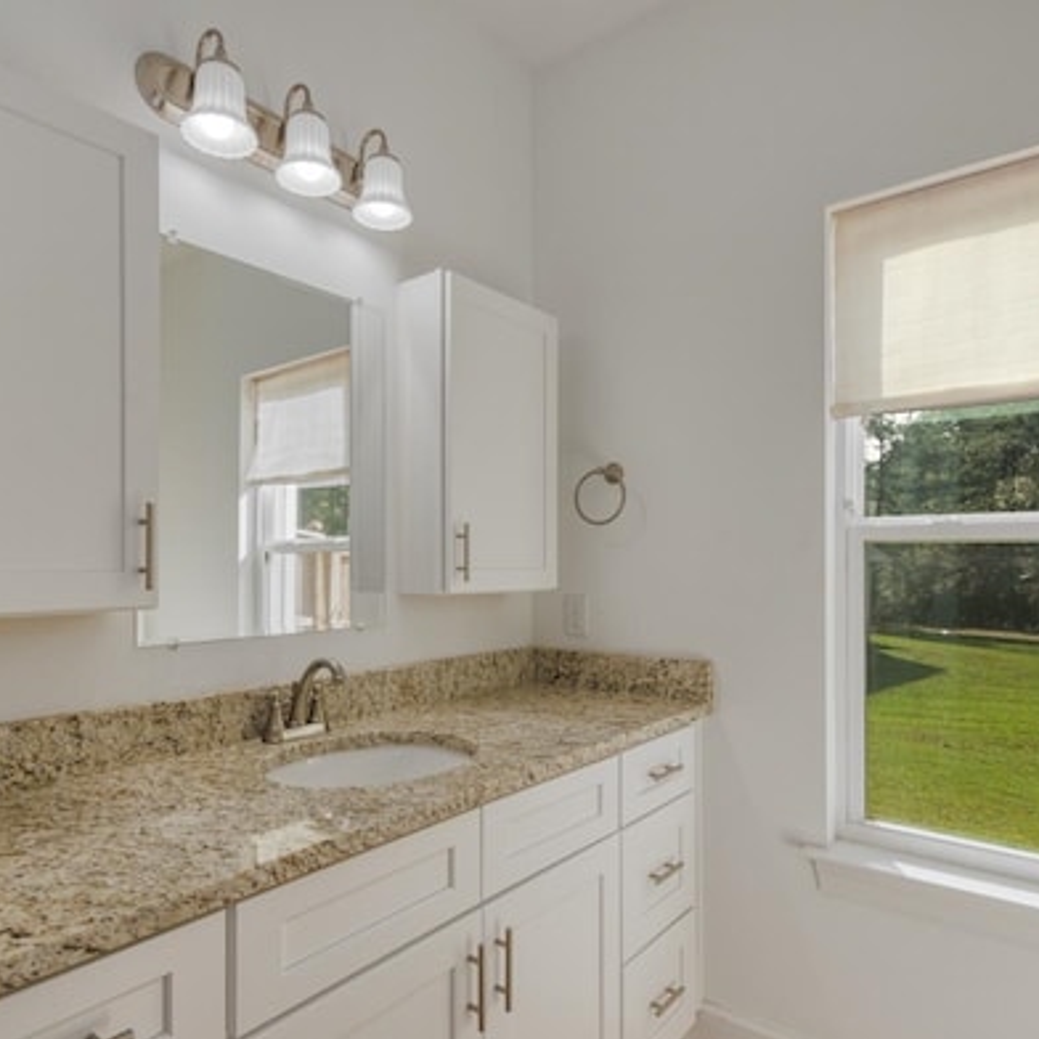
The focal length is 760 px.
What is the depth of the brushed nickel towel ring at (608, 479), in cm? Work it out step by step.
Opposite edges: (600, 464), (600, 527)
Physical span ≈ 18.1 cm
Span in the image = 527 - 464 = 63 px
Distance = focal length · physical span / span in the image = 760 · 18.1 / 63 = 218.3 cm
